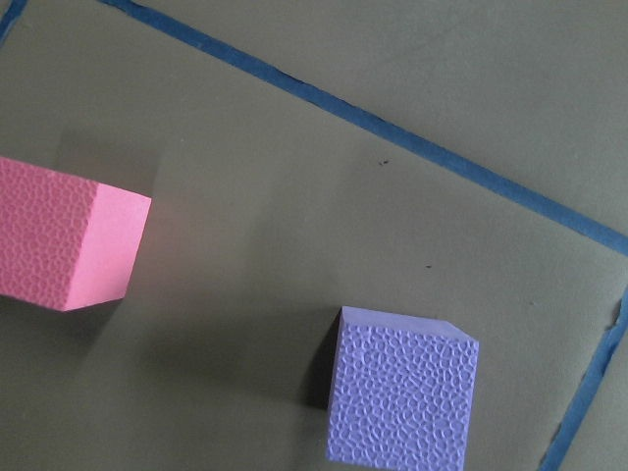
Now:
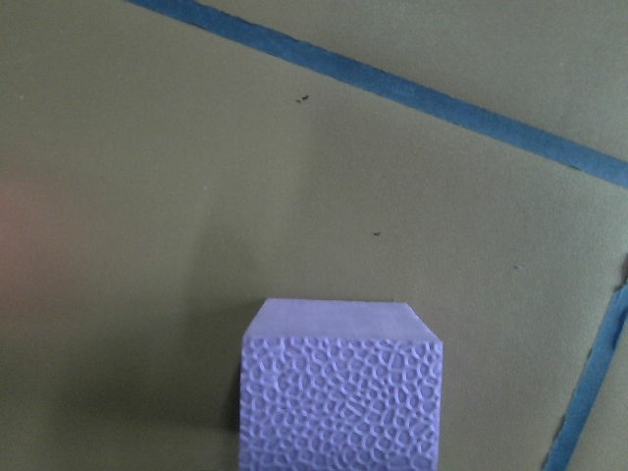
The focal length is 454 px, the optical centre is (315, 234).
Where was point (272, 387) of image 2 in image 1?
[359, 360]
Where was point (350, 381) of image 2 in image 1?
[413, 362]
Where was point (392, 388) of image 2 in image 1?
[441, 370]
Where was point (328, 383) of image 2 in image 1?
[398, 361]
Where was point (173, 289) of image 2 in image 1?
[272, 291]
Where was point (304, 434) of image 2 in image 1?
[378, 395]
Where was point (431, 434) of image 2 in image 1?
[465, 405]
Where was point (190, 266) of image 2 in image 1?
[287, 275]
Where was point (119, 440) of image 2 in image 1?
[216, 402]
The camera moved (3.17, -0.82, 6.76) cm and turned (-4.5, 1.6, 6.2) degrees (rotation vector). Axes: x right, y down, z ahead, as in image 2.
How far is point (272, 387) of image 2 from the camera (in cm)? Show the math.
In image 1: (359, 360)
Lens distortion: small
Corrected for the turn = (359, 360) rotated by (4.5, -1.6, -6.2) degrees = (357, 317)
Parallax in x = 357 - 272 = 85 px
Pixels from centre = 357 - 315 = 42 px
Depth = (focal length * move right - pixels from centre * move ahead) / parallax = (454 * 3.17 - 42 * 6.76) / 85 = (1439.18 - 283.92) / 85 = 1155.26 / 85 = 13.6 cm
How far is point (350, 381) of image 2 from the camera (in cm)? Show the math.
In image 1: (413, 362)
Lens distortion: small
Corrected for the turn = (413, 362) rotated by (4.5, -1.6, -6.2) degrees = (409, 313)
Parallax in y = 313 - 381 = -68 px
Pixels from centre = 313 - 234 = 79 px
Depth = (focal length * move down - pixels from centre * move ahead) / parallax = (454 * (-0.82) - 79 * 6.76) / (-68) = (-372.28 - 534.04) / (-68) = -906.32 / (-68) = 13.3 cm
